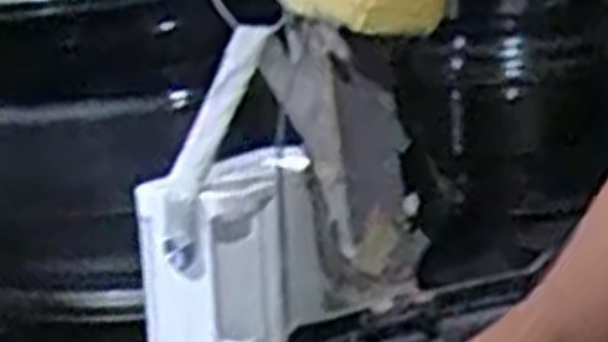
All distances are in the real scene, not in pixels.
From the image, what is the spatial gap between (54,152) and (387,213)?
353 millimetres

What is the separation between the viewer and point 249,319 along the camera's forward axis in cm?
82.7

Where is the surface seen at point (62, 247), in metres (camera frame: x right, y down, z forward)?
(-0.213, 0.067, 1.028)

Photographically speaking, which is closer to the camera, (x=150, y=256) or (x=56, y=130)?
(x=150, y=256)

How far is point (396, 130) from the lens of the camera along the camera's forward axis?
857mm

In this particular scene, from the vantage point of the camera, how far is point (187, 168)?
0.823m

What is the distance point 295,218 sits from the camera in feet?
2.794

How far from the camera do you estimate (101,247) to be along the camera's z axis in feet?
3.445

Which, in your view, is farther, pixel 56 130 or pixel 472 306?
pixel 56 130

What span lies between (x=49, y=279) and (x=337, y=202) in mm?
324

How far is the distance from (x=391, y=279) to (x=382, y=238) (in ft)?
0.105

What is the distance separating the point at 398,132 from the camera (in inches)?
33.81

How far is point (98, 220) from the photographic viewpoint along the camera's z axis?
103.8 centimetres

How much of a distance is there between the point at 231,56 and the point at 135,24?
32.5 cm

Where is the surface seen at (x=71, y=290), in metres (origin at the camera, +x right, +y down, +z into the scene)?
(-0.210, 0.108, 1.056)

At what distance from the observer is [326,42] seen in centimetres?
81.3

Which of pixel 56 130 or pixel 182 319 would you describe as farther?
pixel 56 130

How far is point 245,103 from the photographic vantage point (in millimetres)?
844

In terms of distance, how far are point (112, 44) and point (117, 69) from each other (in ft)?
0.118

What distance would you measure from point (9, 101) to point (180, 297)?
0.311 metres

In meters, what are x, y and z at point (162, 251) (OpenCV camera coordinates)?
(-0.098, 0.056, 0.819)
